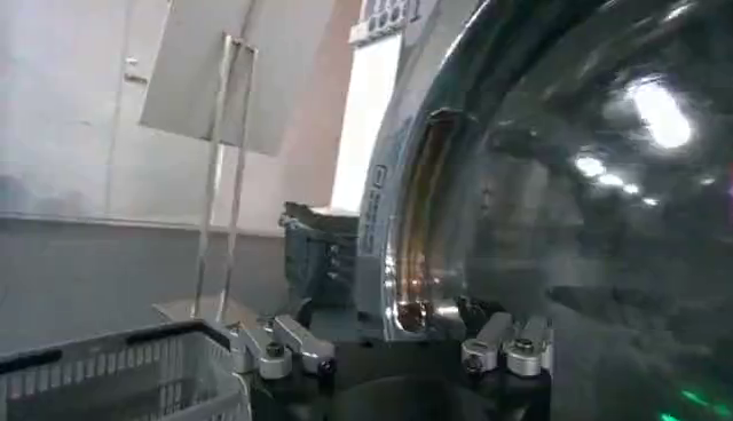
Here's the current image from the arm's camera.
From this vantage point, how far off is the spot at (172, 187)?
approx. 96.5 in
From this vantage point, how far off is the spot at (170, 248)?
approx. 80.4 in
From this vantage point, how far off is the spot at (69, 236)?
approx. 77.6 in
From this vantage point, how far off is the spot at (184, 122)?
approx. 47.1 in
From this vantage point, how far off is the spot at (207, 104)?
approx. 48.0 in
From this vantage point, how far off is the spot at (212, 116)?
approx. 48.8 in
